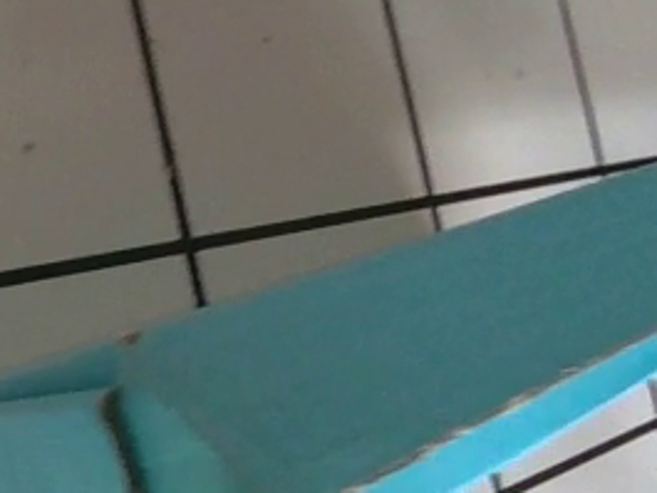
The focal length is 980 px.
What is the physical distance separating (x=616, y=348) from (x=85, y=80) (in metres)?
0.171

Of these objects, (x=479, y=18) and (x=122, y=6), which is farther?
(x=479, y=18)

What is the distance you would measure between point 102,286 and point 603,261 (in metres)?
0.139

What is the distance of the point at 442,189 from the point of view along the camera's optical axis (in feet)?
1.114

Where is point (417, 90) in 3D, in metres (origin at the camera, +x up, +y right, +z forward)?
(0.052, 0.029, 0.339)

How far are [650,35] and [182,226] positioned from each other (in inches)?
10.35

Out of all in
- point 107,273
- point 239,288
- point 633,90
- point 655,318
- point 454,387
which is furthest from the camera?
point 633,90

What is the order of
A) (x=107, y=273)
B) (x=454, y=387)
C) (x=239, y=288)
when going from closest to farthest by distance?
1. (x=454, y=387)
2. (x=107, y=273)
3. (x=239, y=288)

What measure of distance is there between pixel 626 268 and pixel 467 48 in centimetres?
22.5

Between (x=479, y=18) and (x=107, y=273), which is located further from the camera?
(x=479, y=18)

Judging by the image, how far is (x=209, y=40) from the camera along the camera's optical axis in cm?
28.4

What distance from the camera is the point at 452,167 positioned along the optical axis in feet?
1.130

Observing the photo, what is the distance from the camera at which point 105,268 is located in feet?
0.815

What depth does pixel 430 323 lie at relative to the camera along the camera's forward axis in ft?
0.398

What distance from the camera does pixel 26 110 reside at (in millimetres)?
241

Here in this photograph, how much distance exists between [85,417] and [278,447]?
2.1cm

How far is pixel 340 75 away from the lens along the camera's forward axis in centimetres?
31.6

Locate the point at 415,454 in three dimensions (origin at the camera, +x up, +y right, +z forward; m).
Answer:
(-0.021, 0.008, 0.099)

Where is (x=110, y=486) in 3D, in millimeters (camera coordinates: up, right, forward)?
(-26, -23, 103)

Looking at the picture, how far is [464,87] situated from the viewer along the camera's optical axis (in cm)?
35.5

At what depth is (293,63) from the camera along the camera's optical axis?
304 millimetres

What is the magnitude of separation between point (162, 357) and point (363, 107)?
0.742ft
